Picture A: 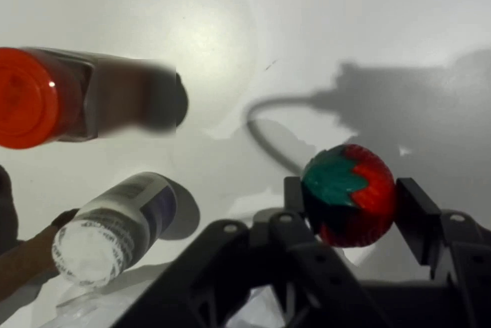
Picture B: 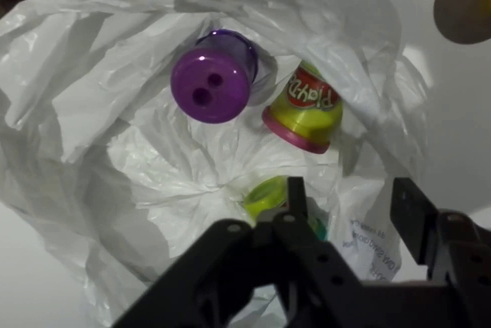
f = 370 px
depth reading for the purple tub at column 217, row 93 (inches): 8.2
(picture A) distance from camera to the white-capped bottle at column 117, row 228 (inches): 7.8
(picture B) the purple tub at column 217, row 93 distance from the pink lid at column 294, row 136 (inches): 2.2
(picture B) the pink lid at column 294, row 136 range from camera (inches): 9.0
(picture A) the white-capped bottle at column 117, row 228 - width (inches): 1.8
